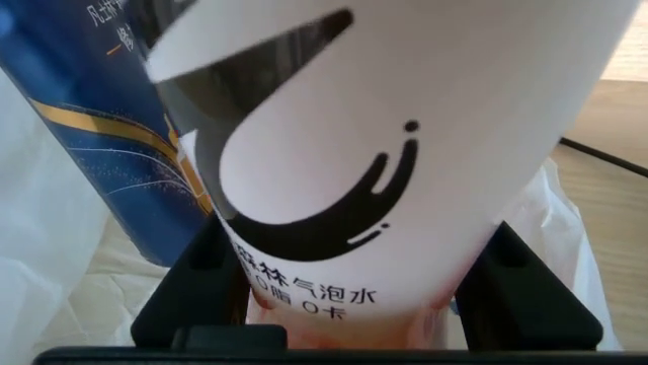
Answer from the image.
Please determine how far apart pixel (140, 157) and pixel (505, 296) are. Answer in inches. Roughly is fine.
4 inches

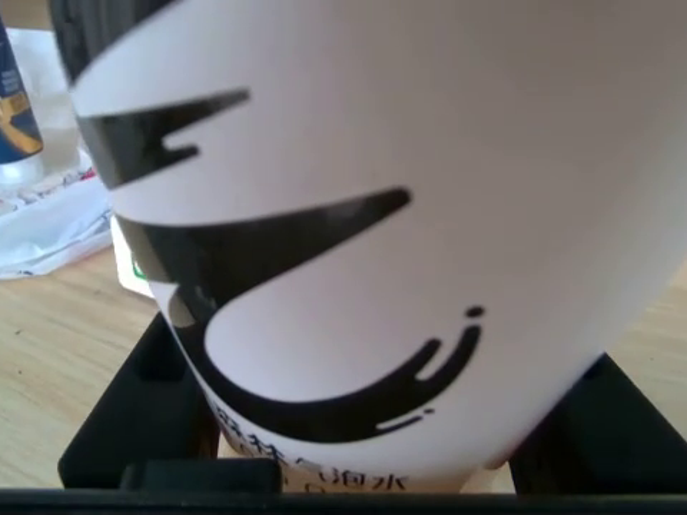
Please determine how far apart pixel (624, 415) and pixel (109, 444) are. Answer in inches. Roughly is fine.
3 inches

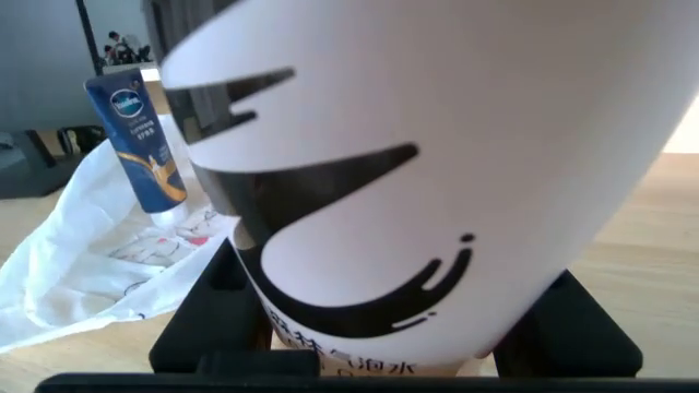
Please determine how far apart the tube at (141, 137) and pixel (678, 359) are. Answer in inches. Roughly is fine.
21 inches

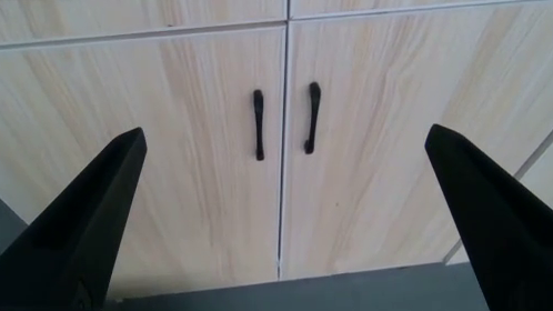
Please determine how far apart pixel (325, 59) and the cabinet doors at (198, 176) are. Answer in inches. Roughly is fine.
11 inches

